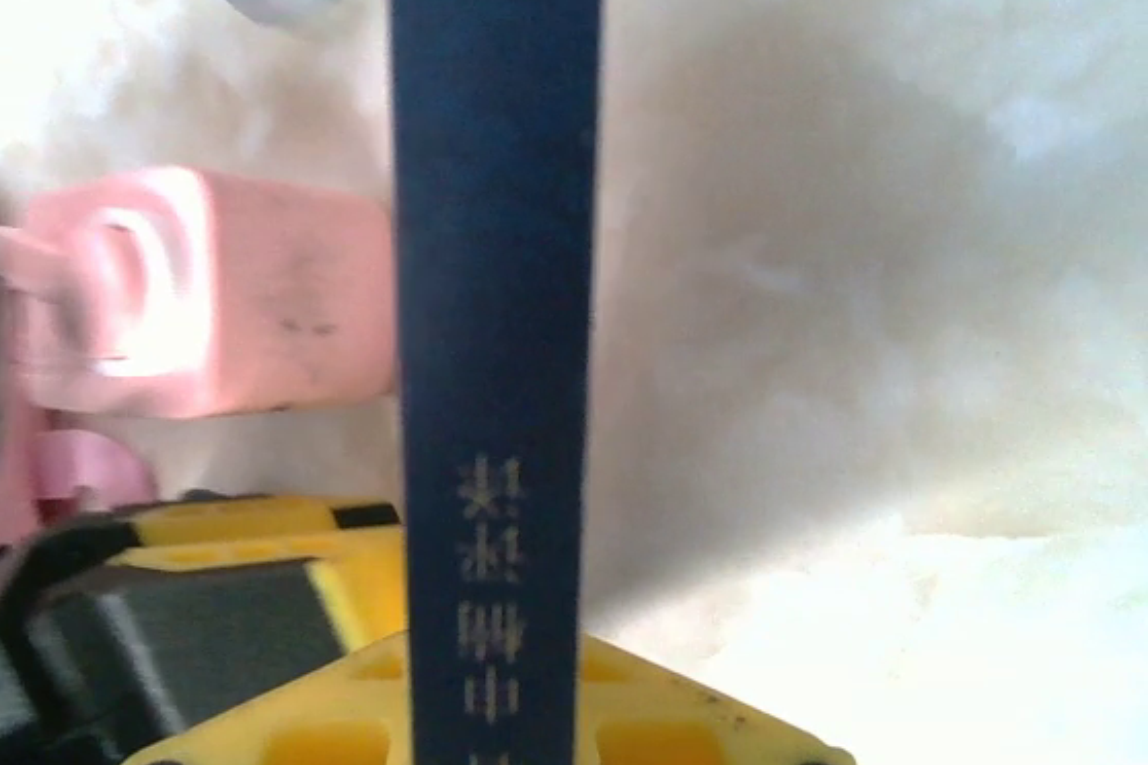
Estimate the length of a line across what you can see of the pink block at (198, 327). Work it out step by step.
True size ≈ 5.0 cm
Opposite edges: (188, 169), (204, 415)
Size in pixels = √((204 − 188)² + (415 − 169)²) = 247 px
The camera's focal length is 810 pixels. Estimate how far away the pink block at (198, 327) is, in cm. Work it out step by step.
Distance = focal length × true size / size in pixels = 810 × 5.0 / 247 = 16.4 cm
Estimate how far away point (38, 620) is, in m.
0.14
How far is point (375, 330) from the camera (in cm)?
20.2
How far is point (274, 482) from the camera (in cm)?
24.8
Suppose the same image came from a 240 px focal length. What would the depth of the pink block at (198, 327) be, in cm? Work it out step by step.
Distance = focal length × true size / size in pixels = 240 × 5.0 / 247 = 4.9 cm
